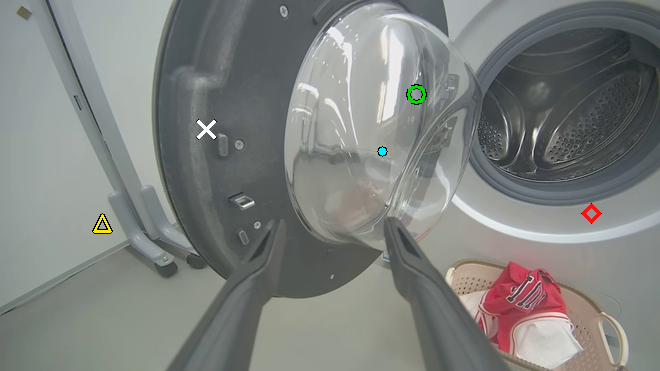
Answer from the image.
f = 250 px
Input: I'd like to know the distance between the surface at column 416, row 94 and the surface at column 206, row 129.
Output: Between the surface at column 416, row 94 and the surface at column 206, row 129, the distance is 0.188 metres.
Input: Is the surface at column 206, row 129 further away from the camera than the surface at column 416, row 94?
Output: no
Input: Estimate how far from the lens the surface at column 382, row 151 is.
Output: The range from the camera to the surface at column 382, row 151 is 0.238 metres.
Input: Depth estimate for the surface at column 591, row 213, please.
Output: From the lens, the surface at column 591, row 213 is about 0.443 metres away.
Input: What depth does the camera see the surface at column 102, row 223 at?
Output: The distance from the camera to the surface at column 102, row 223 comes out to 0.777 metres.
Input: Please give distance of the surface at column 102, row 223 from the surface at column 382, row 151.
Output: As the crow flies, the surface at column 102, row 223 to the surface at column 382, row 151 is 0.951 metres.
